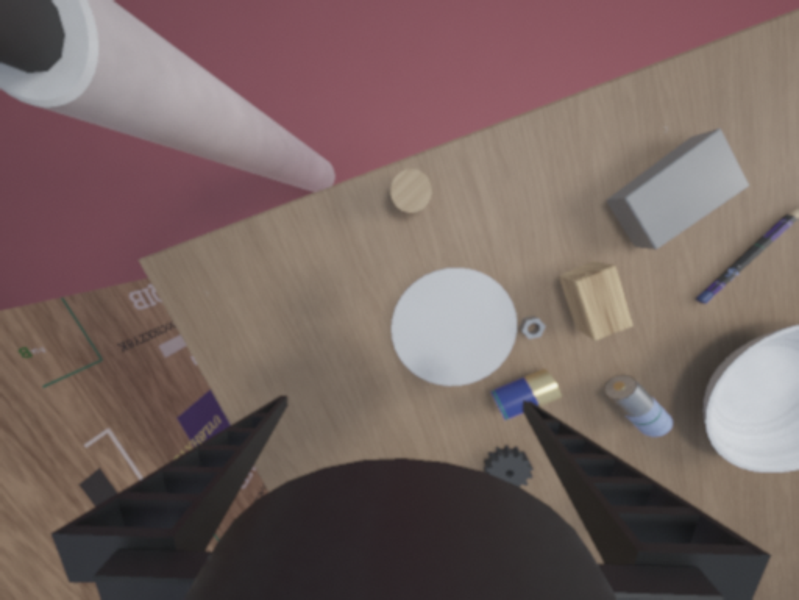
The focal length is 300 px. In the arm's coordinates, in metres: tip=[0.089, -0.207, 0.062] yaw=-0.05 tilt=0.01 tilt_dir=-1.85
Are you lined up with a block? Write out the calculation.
Block: pixel (596, 299)
Going straight down, the gripper lands at: (405, 311)
Error right in the picture: about 0.139 m
Error up in the picture: about 0.018 m
Picture right, in the arm's axes = (cos(yaw), sin(yaw)) = (cos(-0.05), sin(-0.05)) = (0.999, -0.050)
Picture up, in the arm's axes = (-sin(yaw), cos(yaw)) = (0.050, 0.999)
Move = error right * picture right + error up * picture up = 0.139 * (0.999, -0.050) + 0.018 * (0.050, 0.999) = (0.140, 0.011) m
Goal = tip + move = (0.089, -0.207) + (0.140, 0.011) = (0.229, -0.196) m
Length of the move = sqrt(0.140^2 + 0.011^2) = 0.140 m
Lined up (within 0.02 m)? 0.140 >= 0.02, so no
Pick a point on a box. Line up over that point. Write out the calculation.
Box: pixel (678, 189)
Going straight down, the gripper lands at: (405, 311)
Error right in the picture: about 0.184 m
Error up in the picture: about 0.094 m
Picture right, in the arm's axes = (cos(yaw), sin(yaw)) = (cos(-0.05), sin(-0.05)) = (0.999, -0.050)
Picture up, in the arm's axes = (-sin(yaw), cos(yaw)) = (0.050, 0.999)
Move = error right * picture right + error up * picture up = 0.184 * (0.999, -0.050) + 0.094 * (0.050, 0.999) = (0.189, 0.085) m
Goal = tip + move = (0.089, -0.207) + (0.189, 0.085) = (0.278, -0.122) m
Length of the move = sqrt(0.189^2 + 0.085^2) = 0.207 m
Lined up before moving (within 0.02 m)? 0.207 >= 0.02, so no
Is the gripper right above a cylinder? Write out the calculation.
Cylinder: pixel (411, 191)
Going straight down, the gripper lands at: (405, 311)
Error right in the picture: about 0.002 m
Error up in the picture: about 0.092 m
Picture right, in the arm's axes = (cos(yaw), sin(yaw)) = (cos(-0.05), sin(-0.05)) = (0.999, -0.050)
Picture up, in the arm's axes = (-sin(yaw), cos(yaw)) = (0.050, 0.999)
Move = error right * picture right + error up * picture up = 0.002 * (0.999, -0.050) + 0.092 * (0.050, 0.999) = (0.007, 0.092) m
Goal = tip + move = (0.089, -0.207) + (0.007, 0.092) = (0.096, -0.115) m
Length of the move = sqrt(0.007^2 + 0.092^2) = 0.092 m
Lined up (within 0.02 m)? 0.092 >= 0.02, so no
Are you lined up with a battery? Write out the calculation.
Battery: pixel (526, 389)
Going straight down, the gripper lands at: (405, 311)
Error right in the picture: about 0.099 m
Error up in the picture: about -0.060 m
Picture right, in the arm's axes = (cos(yaw), sin(yaw)) = (cos(-0.05), sin(-0.05)) = (0.999, -0.050)
Picture up, in the arm's axes = (-sin(yaw), cos(yaw)) = (0.050, 0.999)
Move = error right * picture right + error up * picture up = 0.099 * (0.999, -0.050) + (-0.060) * (0.050, 0.999) = (0.096, -0.065) m
Goal = tip + move = (0.089, -0.207) + (0.096, -0.065) = (0.185, -0.272) m
Length of the move = sqrt(0.096^2 + (-0.065)^2) = 0.116 m
Lined up (within 0.02 m)? 0.116 >= 0.02, so no
